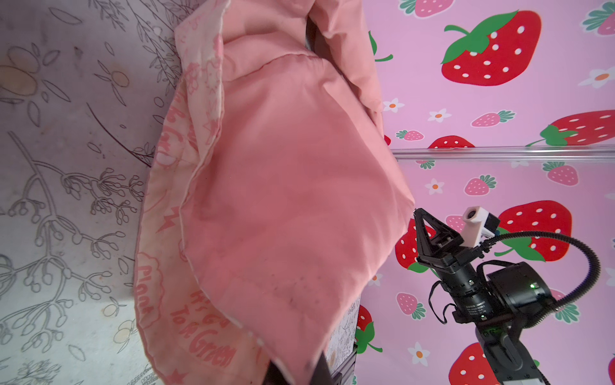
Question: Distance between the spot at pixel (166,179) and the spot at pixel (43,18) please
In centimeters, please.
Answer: 8.7 centimeters

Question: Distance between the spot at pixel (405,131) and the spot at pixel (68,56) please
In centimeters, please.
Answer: 85.2 centimeters

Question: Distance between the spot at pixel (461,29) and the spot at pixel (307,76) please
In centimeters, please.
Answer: 46.6 centimeters

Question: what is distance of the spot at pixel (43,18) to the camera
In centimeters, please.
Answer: 10.4 centimeters

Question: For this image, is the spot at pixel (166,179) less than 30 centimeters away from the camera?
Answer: yes

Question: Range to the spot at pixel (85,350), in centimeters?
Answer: 12.6 centimeters

